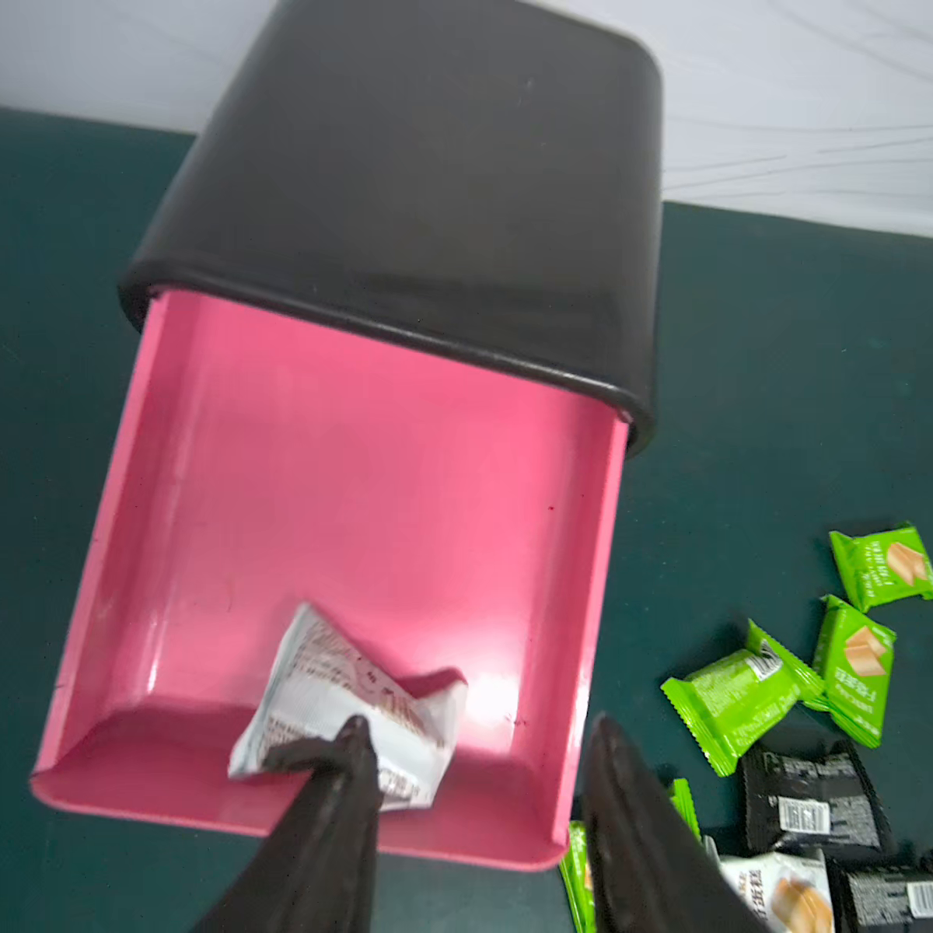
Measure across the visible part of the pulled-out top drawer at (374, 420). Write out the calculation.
Actual size ≈ 16.6 cm
Edge pixels: (133, 377), (622, 465)
Size in pixels = √((622 − 133)² + (465 − 377)²) = 497 px
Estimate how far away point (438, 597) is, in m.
0.20
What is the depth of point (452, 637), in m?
0.20
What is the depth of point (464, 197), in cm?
19.8
